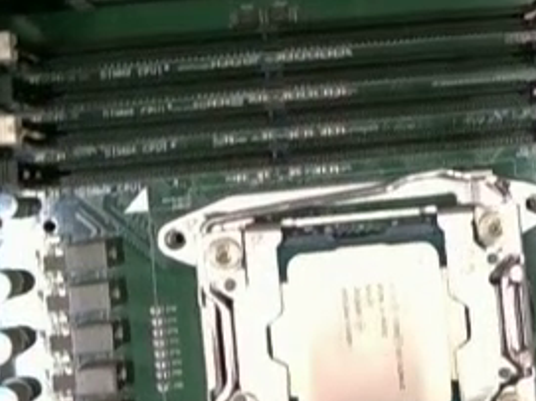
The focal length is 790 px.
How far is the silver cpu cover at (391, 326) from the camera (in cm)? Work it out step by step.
Physical size ~ 8.3 cm
Endpoints: (203, 347), (530, 311)
Apparent size = sqrt((530 - 203)**2 + (347 - 311)**2) = 329 px
Distance from the camera = focal length * physical size / apparent size = 790 * 8.3 / 329 = 19.9 cm
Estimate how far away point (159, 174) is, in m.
0.203
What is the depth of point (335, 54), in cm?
20.6
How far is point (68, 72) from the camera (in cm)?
20.2
